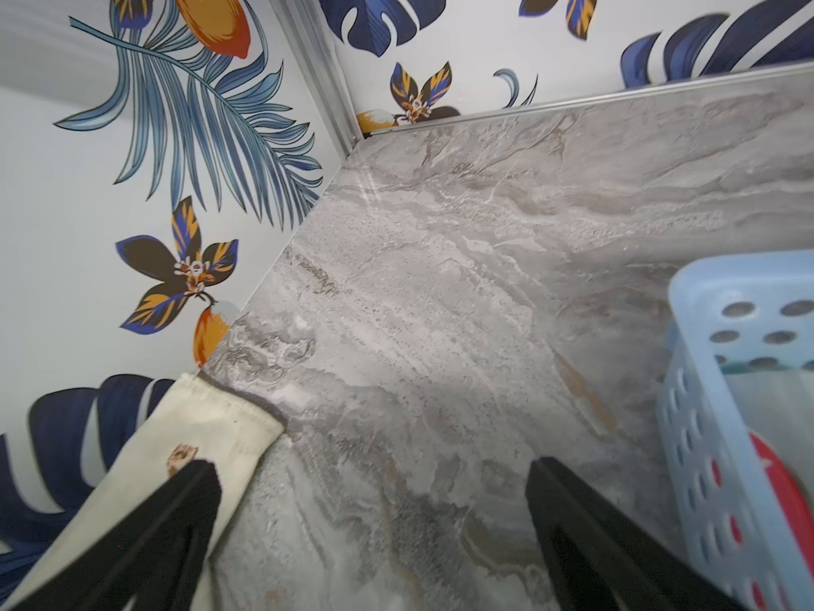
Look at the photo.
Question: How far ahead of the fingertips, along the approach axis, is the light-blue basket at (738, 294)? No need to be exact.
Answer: 4 cm.

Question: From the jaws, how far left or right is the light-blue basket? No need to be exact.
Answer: 12 cm right.

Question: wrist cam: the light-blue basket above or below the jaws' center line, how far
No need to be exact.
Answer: 3 cm up.

